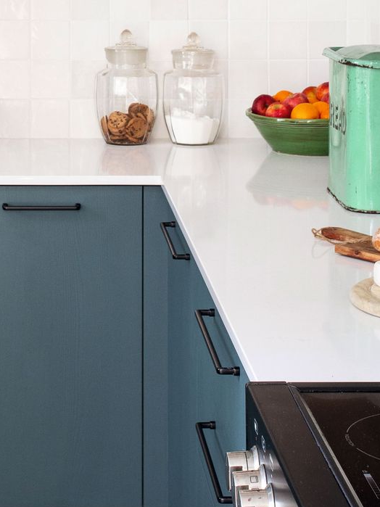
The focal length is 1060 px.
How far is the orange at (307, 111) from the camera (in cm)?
259.4
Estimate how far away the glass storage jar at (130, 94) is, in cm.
288.1
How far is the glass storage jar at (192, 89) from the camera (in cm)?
289.1
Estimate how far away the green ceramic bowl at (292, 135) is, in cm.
265.0
